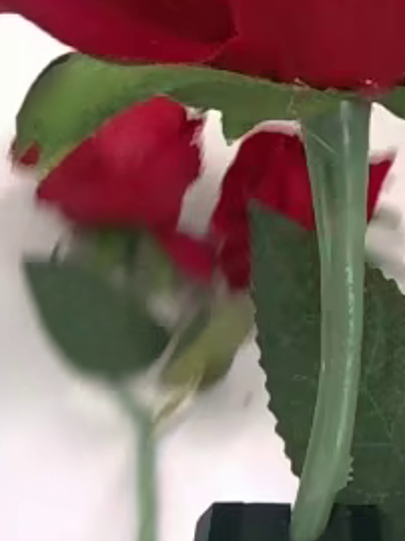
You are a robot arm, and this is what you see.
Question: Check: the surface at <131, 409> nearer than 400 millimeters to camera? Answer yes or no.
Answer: yes

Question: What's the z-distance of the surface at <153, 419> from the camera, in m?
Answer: 0.343 meters or so.

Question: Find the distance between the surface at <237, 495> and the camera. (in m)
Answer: Looks like 0.338 meters.

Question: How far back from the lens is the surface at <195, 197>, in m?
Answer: I'd say 0.398 meters.

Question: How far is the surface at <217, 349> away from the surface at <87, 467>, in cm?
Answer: Somewhere around 7.3 centimeters.

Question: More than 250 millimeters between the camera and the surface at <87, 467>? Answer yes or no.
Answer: yes

